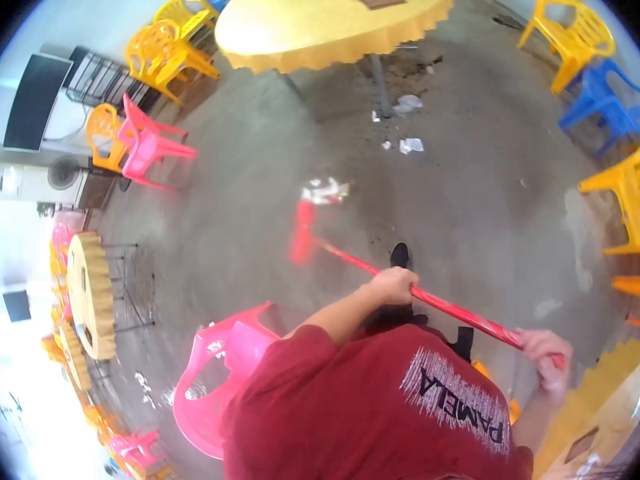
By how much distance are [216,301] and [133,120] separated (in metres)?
1.356

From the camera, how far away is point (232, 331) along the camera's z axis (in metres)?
1.038

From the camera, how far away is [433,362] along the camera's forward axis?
241 mm

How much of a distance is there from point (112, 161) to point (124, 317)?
1.631 m

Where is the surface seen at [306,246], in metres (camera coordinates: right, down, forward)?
(-0.078, 0.037, 1.404)

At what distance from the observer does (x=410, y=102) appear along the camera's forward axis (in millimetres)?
1152

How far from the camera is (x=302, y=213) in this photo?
1.394 metres

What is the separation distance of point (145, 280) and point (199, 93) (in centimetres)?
172.6

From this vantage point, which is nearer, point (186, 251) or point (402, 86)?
point (402, 86)

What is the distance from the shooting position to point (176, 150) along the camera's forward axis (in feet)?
4.901

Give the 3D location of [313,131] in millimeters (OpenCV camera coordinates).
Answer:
(-38, -648, 1362)

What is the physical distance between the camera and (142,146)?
49.17 inches

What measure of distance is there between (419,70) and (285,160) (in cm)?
101.4

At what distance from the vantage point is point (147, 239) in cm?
184.5

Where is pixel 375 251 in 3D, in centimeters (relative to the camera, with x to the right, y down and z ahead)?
(30.3, 6.3, 132.5)

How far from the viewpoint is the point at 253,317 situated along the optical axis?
1.112 metres

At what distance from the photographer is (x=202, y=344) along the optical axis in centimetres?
92.1

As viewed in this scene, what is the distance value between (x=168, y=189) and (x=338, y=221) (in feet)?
4.731

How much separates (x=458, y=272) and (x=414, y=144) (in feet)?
2.376
